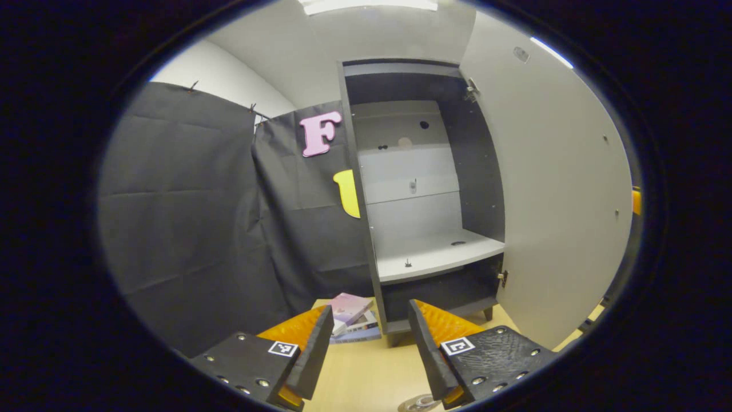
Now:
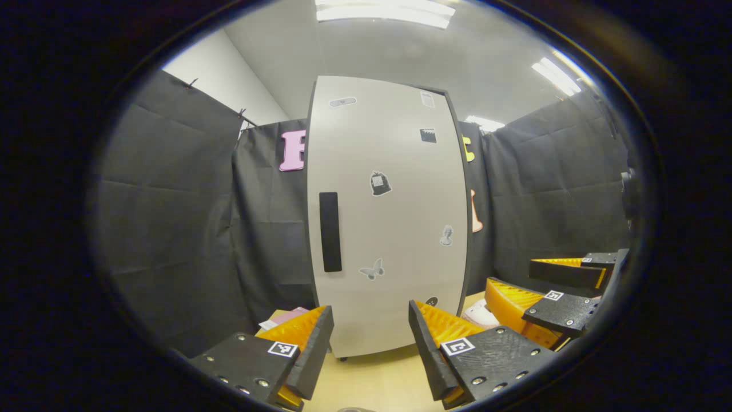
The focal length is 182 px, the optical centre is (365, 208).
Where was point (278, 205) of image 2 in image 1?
[308, 191]
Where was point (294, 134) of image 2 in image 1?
[313, 120]
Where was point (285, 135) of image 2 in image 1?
[303, 122]
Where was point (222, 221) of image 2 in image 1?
[251, 214]
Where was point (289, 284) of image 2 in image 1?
[328, 270]
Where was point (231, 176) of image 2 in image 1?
[254, 169]
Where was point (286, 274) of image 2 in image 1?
[324, 261]
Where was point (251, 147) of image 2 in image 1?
[270, 138]
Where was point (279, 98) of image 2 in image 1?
[284, 90]
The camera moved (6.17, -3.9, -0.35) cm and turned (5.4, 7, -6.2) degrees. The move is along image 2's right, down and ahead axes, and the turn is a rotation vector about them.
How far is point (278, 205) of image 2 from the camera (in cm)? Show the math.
Match in image 1: (308, 191)
Lens distortion: small
With the camera's turn undone = (308, 191) rotated by (-5.4, -7, 6.2) degrees = (284, 200)
Disparity in x = 284 - 278 = 6 px, too small to triangulate
Depth ~ 97.5 cm
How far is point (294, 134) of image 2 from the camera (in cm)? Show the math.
Match in image 1: (313, 120)
Lens distortion: too large to triangulate
Depth ~ 109.2 cm
